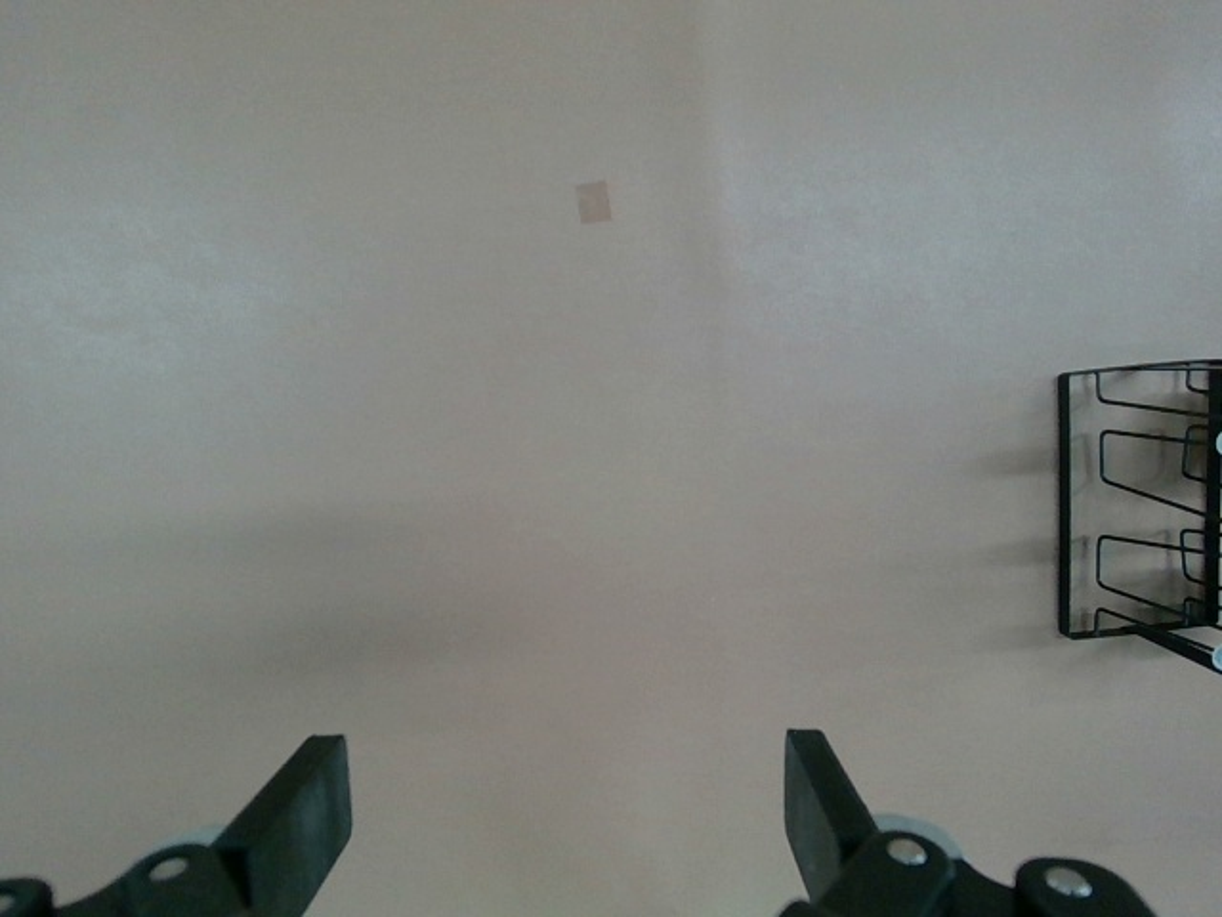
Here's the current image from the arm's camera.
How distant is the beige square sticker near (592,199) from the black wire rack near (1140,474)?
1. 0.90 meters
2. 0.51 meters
2. 0.51 meters
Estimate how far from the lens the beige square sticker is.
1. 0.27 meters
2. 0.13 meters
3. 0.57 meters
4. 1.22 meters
3. 0.57 meters
